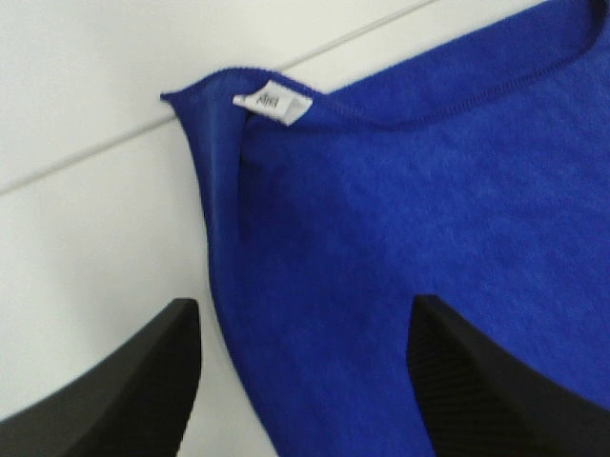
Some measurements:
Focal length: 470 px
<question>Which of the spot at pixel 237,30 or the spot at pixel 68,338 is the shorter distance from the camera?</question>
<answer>the spot at pixel 68,338</answer>
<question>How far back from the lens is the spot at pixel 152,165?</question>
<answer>24.2 cm</answer>
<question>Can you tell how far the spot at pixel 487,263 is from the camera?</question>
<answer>24.8 cm</answer>
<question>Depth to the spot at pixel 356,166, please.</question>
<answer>25.2 cm</answer>
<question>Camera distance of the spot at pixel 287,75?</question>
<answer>26.2 cm</answer>
